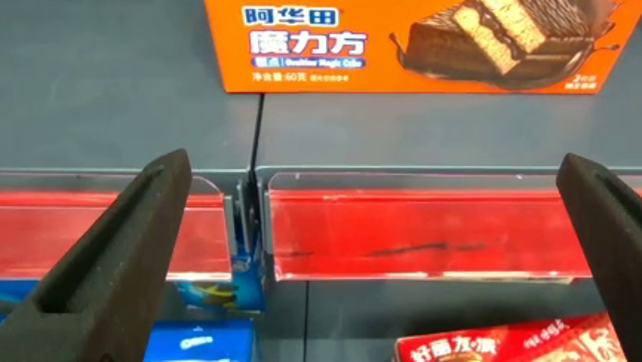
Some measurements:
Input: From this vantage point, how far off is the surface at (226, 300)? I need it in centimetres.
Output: 54 centimetres
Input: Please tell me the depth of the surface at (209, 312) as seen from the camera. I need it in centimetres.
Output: 54 centimetres
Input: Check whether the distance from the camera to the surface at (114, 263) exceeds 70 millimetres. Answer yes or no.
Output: yes
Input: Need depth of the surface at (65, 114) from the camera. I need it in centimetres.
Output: 22 centimetres
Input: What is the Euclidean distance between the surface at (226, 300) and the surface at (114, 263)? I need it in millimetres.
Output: 470 millimetres
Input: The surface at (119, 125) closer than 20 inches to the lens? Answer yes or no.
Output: yes
